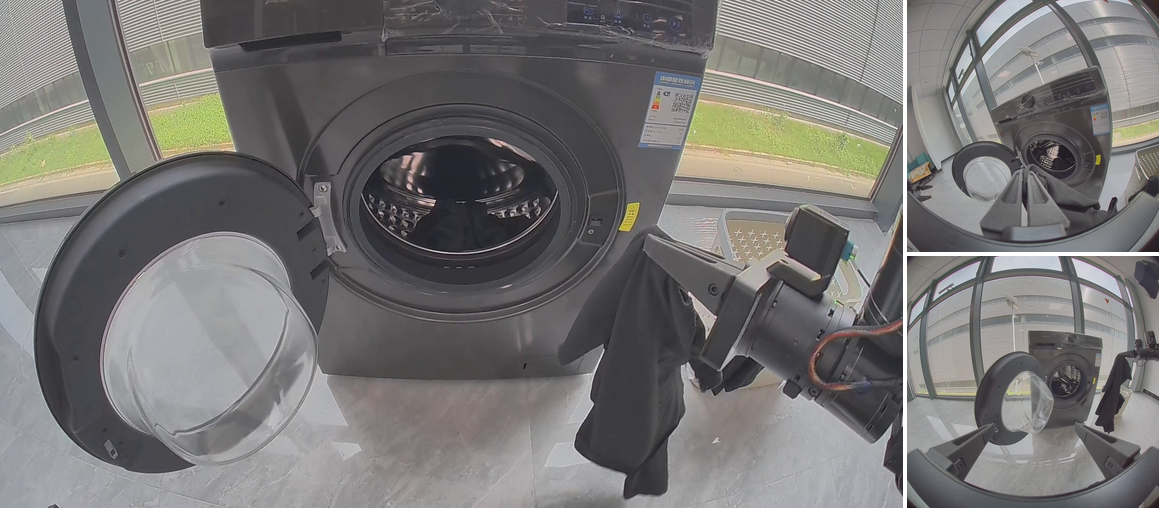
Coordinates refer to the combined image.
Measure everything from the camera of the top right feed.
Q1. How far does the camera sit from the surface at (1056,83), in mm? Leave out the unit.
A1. 292

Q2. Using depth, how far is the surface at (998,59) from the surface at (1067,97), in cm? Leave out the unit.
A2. 136.9

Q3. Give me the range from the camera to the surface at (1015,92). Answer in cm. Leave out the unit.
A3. 113.3

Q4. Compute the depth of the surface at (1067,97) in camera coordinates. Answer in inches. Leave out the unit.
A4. 11.2

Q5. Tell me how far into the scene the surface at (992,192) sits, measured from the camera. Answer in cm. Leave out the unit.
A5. 38.7

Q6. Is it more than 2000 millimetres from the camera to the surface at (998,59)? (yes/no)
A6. No.

